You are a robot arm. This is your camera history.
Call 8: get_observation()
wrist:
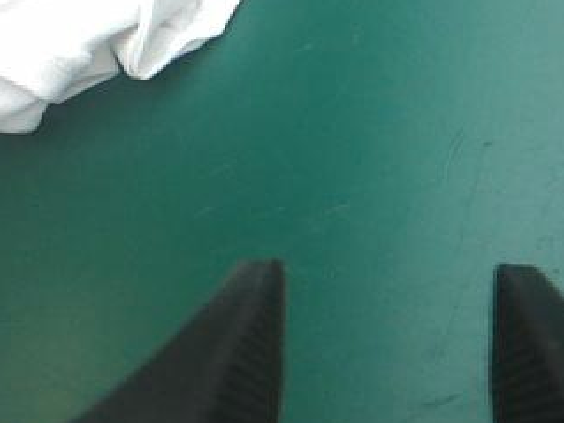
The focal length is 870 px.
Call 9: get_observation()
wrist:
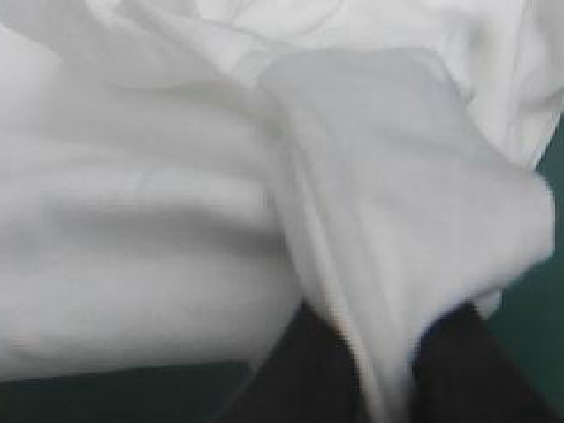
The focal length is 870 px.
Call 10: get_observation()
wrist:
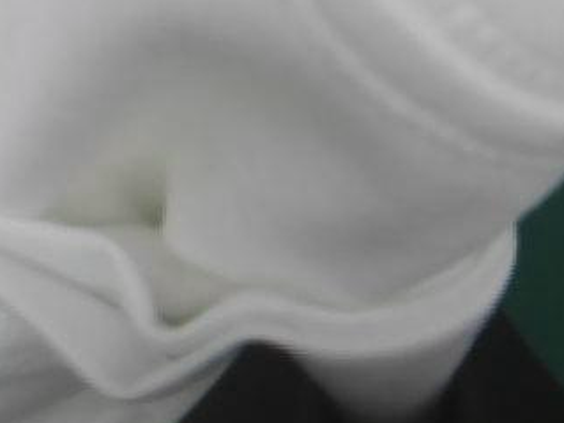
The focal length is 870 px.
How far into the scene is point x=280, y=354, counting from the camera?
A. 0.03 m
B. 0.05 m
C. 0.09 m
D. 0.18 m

C. 0.09 m

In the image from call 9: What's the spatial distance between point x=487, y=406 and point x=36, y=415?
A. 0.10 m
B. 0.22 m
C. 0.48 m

B. 0.22 m

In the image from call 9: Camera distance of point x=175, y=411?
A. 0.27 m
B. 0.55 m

A. 0.27 m

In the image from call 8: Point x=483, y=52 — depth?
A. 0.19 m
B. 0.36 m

B. 0.36 m

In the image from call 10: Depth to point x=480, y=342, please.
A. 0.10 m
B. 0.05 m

A. 0.10 m

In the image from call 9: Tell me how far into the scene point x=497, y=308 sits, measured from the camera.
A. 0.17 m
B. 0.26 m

B. 0.26 m

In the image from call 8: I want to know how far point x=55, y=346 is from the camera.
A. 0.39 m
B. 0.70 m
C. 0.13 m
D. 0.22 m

A. 0.39 m

